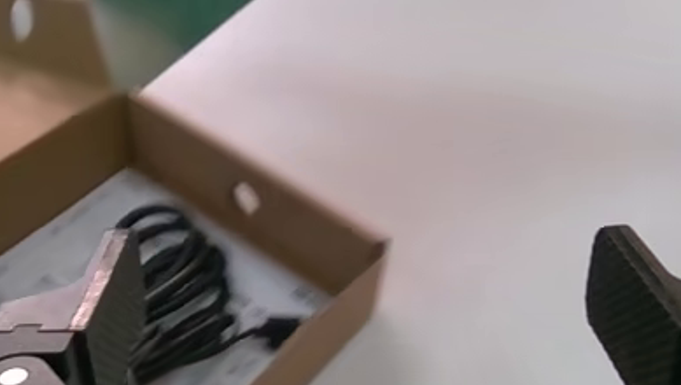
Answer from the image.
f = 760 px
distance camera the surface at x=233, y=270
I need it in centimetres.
41.2 centimetres

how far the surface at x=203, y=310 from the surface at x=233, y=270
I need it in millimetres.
37 millimetres

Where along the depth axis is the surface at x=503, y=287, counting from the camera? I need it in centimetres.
41.4 centimetres

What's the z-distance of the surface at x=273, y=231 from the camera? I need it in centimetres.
40.6 centimetres

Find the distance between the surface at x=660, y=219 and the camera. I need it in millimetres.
458 millimetres

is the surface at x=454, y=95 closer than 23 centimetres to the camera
no

